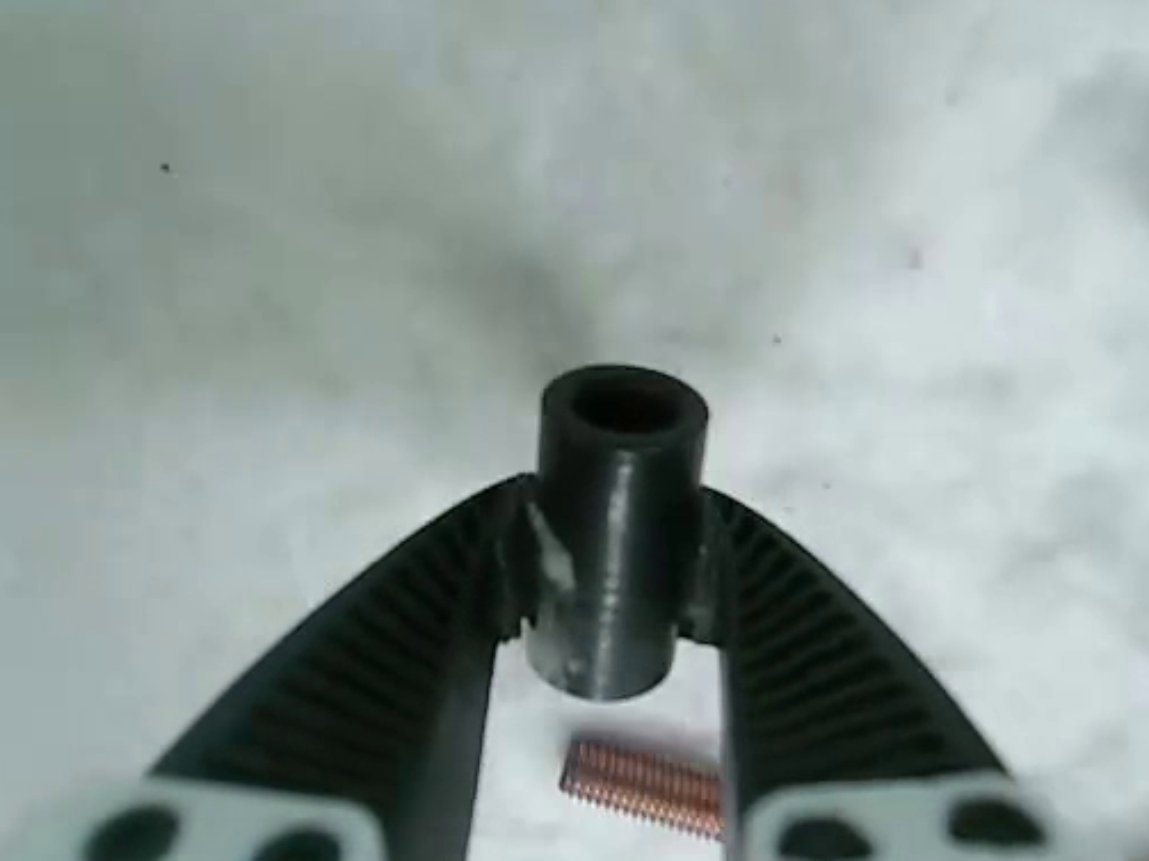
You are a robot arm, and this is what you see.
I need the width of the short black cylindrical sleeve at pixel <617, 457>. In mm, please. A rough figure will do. 18 millimeters.
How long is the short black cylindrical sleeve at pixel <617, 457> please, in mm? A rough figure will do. 36 millimeters.
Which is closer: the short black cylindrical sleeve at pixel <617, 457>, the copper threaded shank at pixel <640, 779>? The short black cylindrical sleeve.
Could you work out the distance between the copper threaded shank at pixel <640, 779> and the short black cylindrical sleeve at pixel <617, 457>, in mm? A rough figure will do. 75 millimeters.
